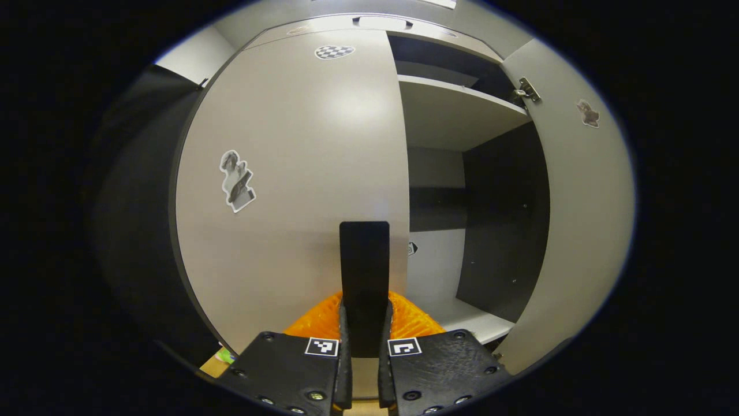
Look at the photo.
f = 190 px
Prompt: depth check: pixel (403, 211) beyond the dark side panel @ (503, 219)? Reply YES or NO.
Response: NO

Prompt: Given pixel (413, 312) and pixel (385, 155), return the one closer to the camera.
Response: pixel (413, 312)

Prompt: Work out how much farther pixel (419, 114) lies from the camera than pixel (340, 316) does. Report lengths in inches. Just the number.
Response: 5.9

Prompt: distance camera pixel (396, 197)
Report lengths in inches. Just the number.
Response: 6.0

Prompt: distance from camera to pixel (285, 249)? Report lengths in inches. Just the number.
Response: 5.7

